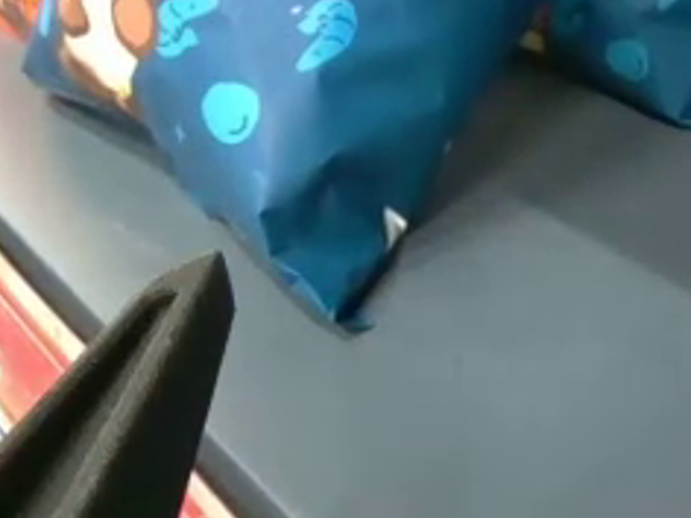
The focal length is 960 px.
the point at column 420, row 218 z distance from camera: 325 millimeters
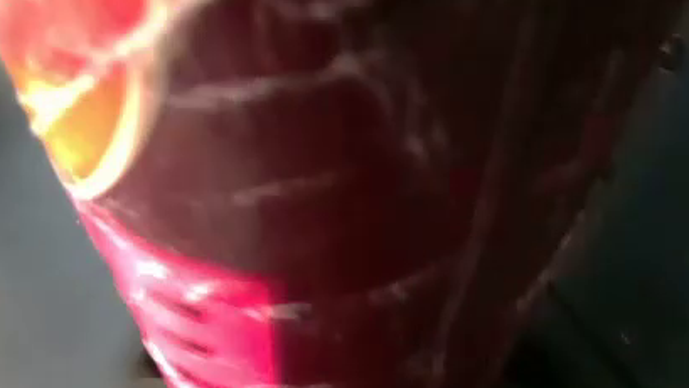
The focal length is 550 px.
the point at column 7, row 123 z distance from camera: 255 millimeters
